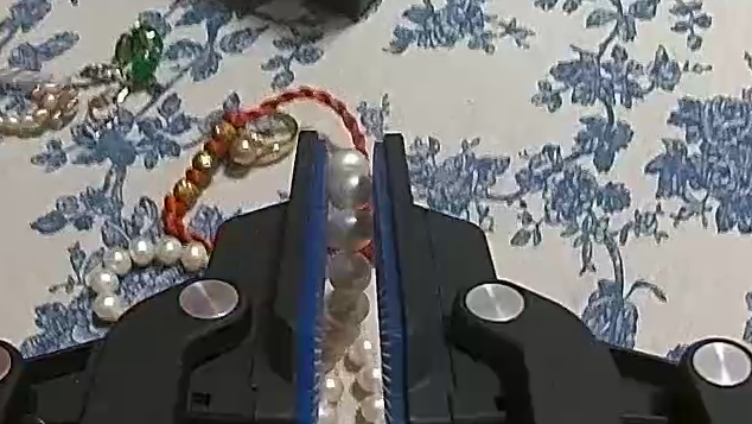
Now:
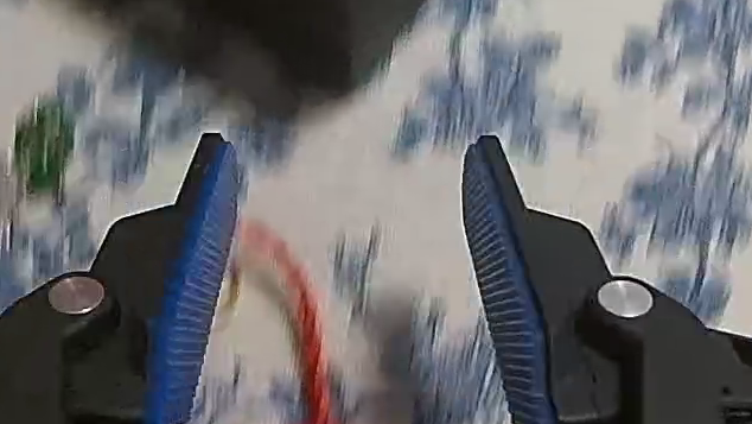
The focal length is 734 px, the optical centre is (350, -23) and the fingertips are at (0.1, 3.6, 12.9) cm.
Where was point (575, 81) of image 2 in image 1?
[510, 10]
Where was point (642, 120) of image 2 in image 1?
[559, 31]
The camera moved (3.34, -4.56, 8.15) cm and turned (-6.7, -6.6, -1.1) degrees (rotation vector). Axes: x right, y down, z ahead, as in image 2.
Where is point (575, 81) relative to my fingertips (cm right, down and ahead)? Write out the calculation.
In image 1: (510, 10)
Lens distortion: small
Without the rotation = (510, 10) rotated by (6.7, 6.6, 1.1) degrees = (602, -72)
Shift in y = -72 - 81 = -153 px
Pixels from centre = -72 - (-23) = -49 px
Depth = (focal length · move down - pixels from centre · move ahead) / shift = (734 · (-4.56) - (-49) · 8.15) / (-153) = (-3347.04 - (-399.35)) / (-153) = -2947.69 / (-153) = 19.3 cm
Right of the camera ≈ 6.2 cm
Down from the camera ≈ 2.9 cm
Offset = (right, down, depth) - fingertips = (6.2, 2.9, 19.3) - (0.1, 3.6, 12.9) = (6.1, -0.7, 6.4) cm
Between the fingers? no
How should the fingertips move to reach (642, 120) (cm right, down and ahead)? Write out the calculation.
In image 1: (559, 31)
Lens distortion: large, but it has little effect on this depth
Without the rotation = (559, 31) rotated by (6.7, 6.6, 1.1) degrees = (653, -50)
Shift in y = -50 - 120 = -170 px
Pixels from centre = -50 - (-23) = -27 px
Depth = (focal length · move down - pixels from centre · move ahead) / shift = (734 · (-4.56) - (-27) · 8.15) / (-170) = (-3347.04 - (-220.05)) / (-170) = -3126.99 / (-170) = 18.4 cm
Right of the camera ≈ 7.9 cm
Down from the camera ≈ 3.9 cm
Offset = (right, down, depth) - fingertips = (7.9, 3.9, 18.4) - (0.1, 3.6, 12.9) = (7.8, 0.3, 5.5) cm
Between the fingers? no
